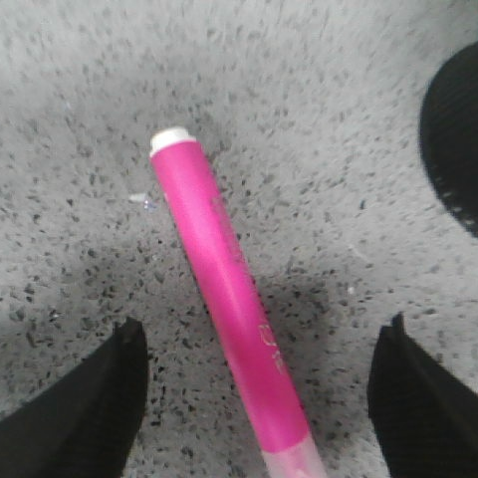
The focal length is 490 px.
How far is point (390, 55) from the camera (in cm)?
17.4
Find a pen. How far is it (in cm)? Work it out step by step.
Location: (230, 300)
Edges: (211, 316), (259, 298)
Size in the image = sqrt((259 - 211)^2 + (316 - 298)^2) = 51 px
True size ≈ 1.5 cm
Distance from the camera = focal length * true size / size in the image = 490 * 1.5 / 51 = 14.4 cm
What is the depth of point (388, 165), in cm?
16.8
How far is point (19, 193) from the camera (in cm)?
14.6
